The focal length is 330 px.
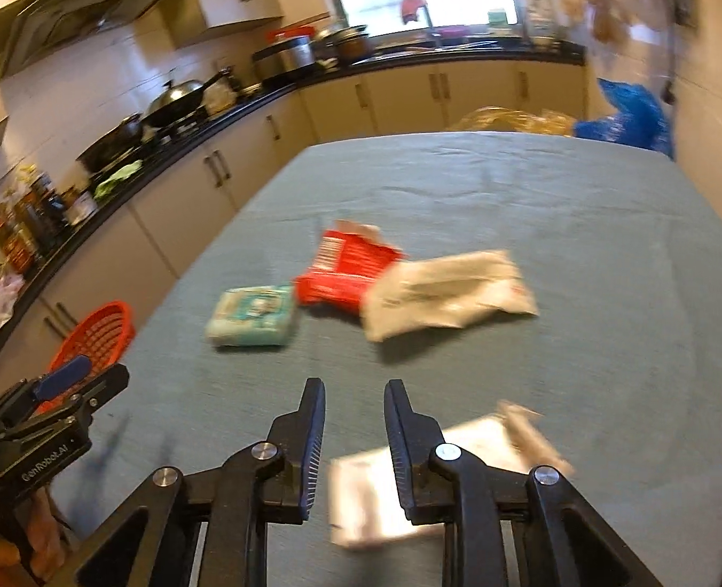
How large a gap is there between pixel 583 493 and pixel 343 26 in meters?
2.349

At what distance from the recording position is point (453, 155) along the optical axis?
1.434 feet

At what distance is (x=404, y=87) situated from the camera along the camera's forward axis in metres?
1.340

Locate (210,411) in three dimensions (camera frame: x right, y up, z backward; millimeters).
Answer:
(-115, -90, -220)

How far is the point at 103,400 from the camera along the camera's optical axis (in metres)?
0.150

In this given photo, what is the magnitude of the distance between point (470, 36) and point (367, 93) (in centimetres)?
76.4

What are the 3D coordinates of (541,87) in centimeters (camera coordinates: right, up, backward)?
(81.3, 92.8, -108.7)

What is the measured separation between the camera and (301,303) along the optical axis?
0.267 meters

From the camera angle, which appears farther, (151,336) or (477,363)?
(151,336)

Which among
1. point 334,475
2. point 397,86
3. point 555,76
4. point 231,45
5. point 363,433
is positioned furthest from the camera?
point 231,45

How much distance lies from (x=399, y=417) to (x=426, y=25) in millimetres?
2103

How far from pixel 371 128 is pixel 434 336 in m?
1.599

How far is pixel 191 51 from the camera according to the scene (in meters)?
1.326

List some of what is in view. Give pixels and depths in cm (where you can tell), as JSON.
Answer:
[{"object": "flat packet", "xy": [390, 490]}, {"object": "tissue pack", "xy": [253, 317], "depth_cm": 25.5}]

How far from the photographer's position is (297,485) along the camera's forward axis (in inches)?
2.42

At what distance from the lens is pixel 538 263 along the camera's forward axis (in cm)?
25.3

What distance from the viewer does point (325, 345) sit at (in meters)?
0.243

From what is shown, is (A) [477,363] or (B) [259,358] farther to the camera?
(B) [259,358]
